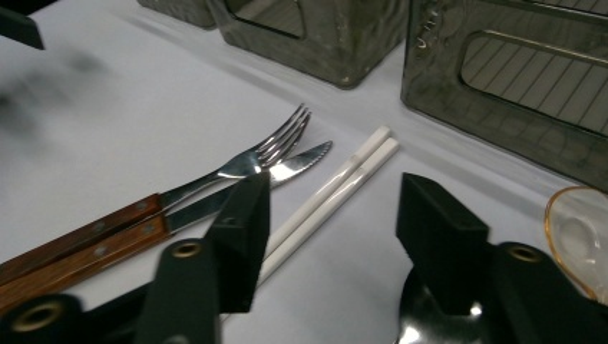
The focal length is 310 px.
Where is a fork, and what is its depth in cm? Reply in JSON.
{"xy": [267, 154], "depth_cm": 19.5}
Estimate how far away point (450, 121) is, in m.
0.178
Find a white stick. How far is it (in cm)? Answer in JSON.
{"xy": [380, 134], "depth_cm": 18.7}
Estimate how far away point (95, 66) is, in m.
0.313
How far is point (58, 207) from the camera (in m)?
0.209
